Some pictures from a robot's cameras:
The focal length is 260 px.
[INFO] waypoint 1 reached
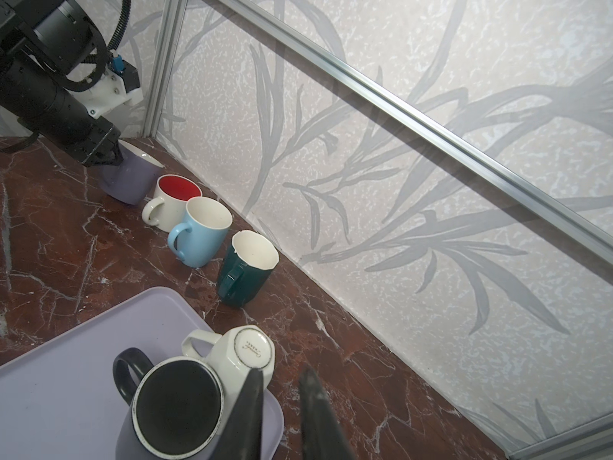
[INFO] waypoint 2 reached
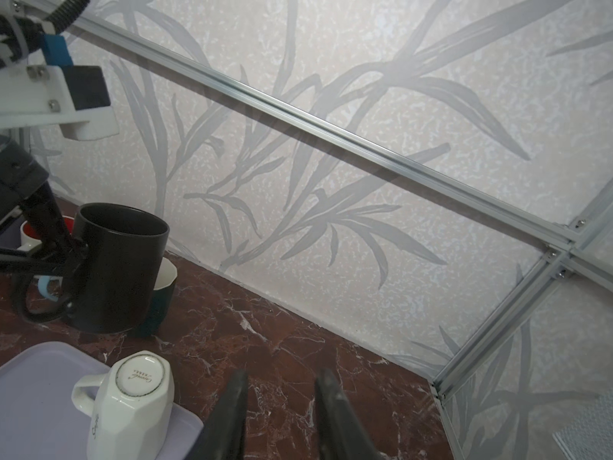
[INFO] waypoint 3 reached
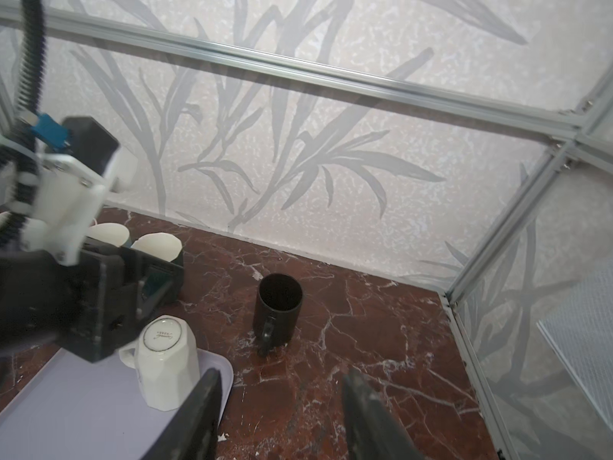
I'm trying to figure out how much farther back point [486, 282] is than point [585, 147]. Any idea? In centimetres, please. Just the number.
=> 16.4
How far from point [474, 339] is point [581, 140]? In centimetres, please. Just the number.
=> 40.7
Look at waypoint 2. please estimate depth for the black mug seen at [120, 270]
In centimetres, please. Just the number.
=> 21.2
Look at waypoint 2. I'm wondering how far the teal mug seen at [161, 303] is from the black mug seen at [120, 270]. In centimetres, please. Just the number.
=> 19.4
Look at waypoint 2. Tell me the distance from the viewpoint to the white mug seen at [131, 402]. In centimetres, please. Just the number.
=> 23.2
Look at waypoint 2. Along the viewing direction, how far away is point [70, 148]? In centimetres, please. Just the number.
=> 59.8
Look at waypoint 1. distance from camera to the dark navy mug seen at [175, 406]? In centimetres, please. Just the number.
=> 21.7
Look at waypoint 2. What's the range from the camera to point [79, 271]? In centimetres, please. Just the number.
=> 20.2
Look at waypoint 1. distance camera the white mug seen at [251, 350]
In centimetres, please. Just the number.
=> 28.5
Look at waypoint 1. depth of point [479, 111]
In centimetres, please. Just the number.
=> 48.8
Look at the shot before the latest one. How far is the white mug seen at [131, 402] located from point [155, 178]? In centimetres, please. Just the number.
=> 50.6
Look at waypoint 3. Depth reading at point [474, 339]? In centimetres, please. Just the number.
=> 63.3
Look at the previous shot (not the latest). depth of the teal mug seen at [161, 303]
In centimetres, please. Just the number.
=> 38.1
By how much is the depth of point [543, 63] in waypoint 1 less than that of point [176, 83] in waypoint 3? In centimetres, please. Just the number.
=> 8.0
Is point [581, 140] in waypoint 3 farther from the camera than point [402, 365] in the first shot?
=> no
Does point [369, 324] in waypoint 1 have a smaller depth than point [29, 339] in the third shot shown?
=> no
